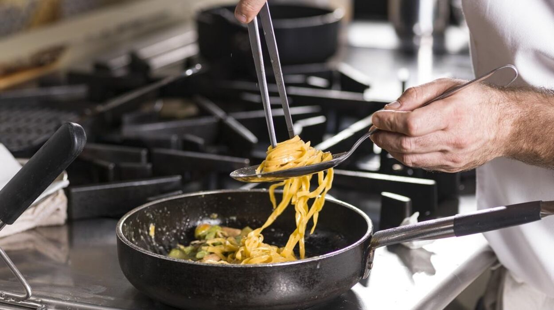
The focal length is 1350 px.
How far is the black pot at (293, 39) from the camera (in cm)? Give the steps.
Opposite edges: (197, 44), (340, 28)
Physical span ≈ 20.8 cm
Apparent span = √((340 - 197)² + (44 - 28)²) = 144 px
Distance = focal length · physical span / apparent span = 1350 · 20.8 / 144 = 195.0 cm
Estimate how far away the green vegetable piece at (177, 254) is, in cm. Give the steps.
Opposite edges: (168, 253), (187, 258)
Physical span ≈ 1.8 cm
Apparent span = √((187 - 168)² + (258 - 253)²) = 20 px
Distance = focal length · physical span / apparent span = 1350 · 1.8 / 20 = 121.5 cm
